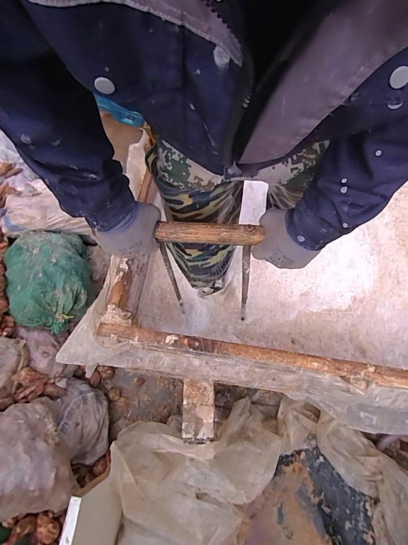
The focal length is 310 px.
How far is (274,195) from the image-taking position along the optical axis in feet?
2.440

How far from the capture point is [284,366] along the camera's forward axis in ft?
2.494

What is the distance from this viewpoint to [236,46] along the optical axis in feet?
0.551

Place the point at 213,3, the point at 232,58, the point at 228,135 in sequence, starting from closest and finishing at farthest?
1. the point at 213,3
2. the point at 232,58
3. the point at 228,135

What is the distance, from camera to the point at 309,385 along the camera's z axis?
0.945 m

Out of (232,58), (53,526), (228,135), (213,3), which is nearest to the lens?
(213,3)

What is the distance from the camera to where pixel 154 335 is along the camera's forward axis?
790 millimetres

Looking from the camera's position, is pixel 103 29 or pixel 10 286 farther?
pixel 10 286

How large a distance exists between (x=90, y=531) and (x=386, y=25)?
1.771 meters

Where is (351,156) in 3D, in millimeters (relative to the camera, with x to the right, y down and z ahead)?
(178, -140, 366)

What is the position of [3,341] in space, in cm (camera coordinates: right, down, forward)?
(-106.1, 36.1, 169.3)

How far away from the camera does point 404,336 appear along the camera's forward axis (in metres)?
0.989

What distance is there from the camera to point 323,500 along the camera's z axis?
178.9cm

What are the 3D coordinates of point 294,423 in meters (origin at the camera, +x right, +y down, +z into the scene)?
(0.509, 0.839, 1.789)

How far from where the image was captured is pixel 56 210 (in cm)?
186.6

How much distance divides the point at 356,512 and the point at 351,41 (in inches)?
88.40

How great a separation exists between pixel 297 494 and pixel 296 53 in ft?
7.258

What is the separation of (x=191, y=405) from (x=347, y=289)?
0.777 m

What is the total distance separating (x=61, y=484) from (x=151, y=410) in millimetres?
637

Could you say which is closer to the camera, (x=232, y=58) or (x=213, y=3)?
(x=213, y=3)

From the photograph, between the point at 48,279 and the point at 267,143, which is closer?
the point at 267,143

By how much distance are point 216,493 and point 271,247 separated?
4.688 feet

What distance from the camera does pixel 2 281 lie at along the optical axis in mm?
1736
